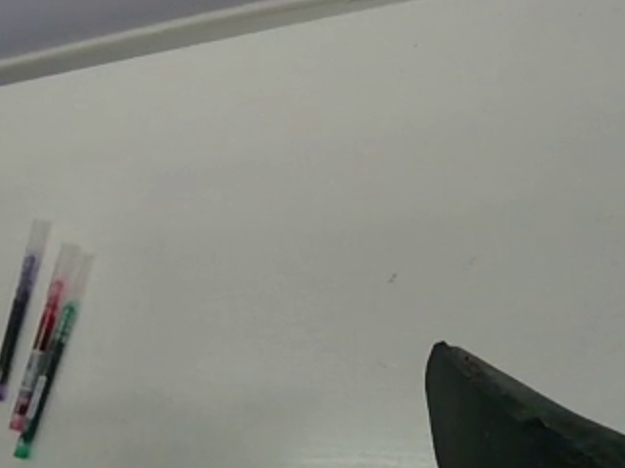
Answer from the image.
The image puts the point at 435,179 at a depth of 46.3 centimetres.
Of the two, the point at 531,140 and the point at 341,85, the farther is the point at 341,85.
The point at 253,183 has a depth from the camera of 51.5 centimetres.
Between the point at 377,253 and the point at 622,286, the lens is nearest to the point at 622,286.
